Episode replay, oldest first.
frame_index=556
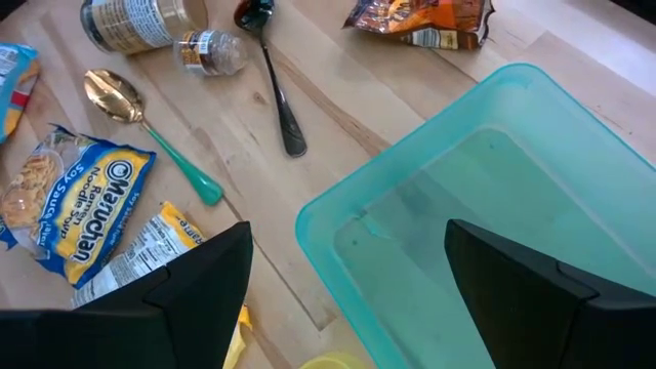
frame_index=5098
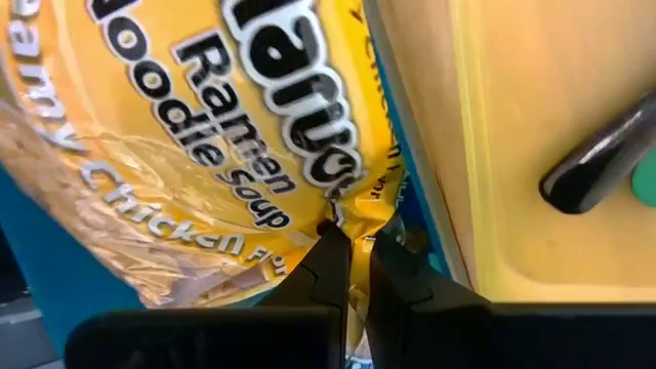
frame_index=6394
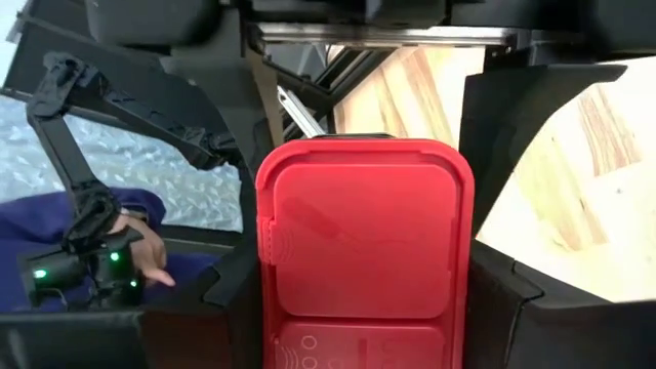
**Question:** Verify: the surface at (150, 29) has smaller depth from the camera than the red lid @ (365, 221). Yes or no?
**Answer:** No.

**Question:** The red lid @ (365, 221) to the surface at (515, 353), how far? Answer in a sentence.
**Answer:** From the red lid @ (365, 221) to the surface at (515, 353) it is 3.8 centimetres.

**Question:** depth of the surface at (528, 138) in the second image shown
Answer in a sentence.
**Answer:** From the lens, the surface at (528, 138) in the second image shown is about 12.3 centimetres away.

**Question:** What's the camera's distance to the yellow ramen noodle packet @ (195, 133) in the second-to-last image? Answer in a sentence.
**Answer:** The range from the camera to the yellow ramen noodle packet @ (195, 133) in the second-to-last image is 8.8 centimetres.

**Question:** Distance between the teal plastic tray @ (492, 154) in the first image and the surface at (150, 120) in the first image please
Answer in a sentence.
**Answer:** Measured in 3D, the distance from the teal plastic tray @ (492, 154) in the first image to the surface at (150, 120) in the first image is 32.6 centimetres.

